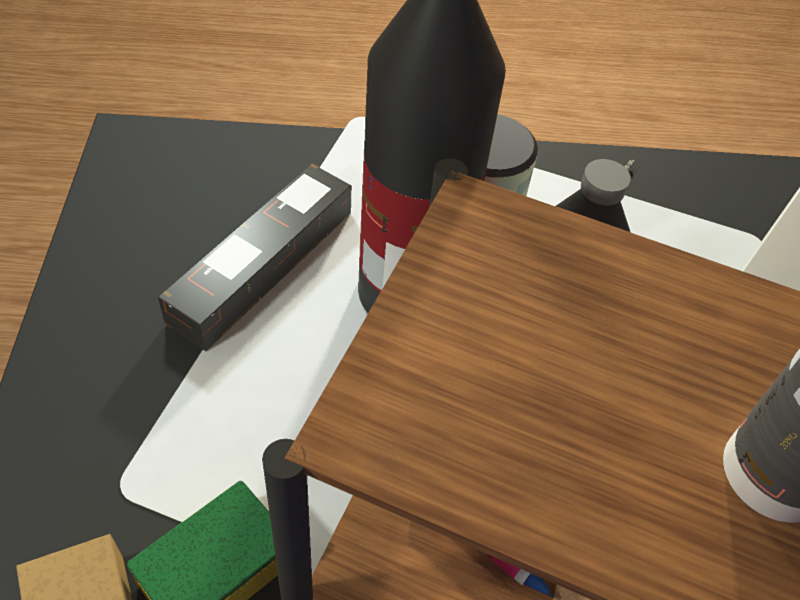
Between the sponge located at (211, 552) and the spot at pixel (449, 263), which is further from where the shot was taken?
(1) the sponge located at (211, 552) (2) the spot at pixel (449, 263)
(1)
Between the box located at (255, 257) and the spot at pixel (547, 330), which is further from where the shot was taken?
(1) the box located at (255, 257) (2) the spot at pixel (547, 330)
(1)
Between the spot at pixel (397, 544) and the spot at pixel (674, 329), which is further from where the shot was taken?
(1) the spot at pixel (674, 329) (2) the spot at pixel (397, 544)
(2)
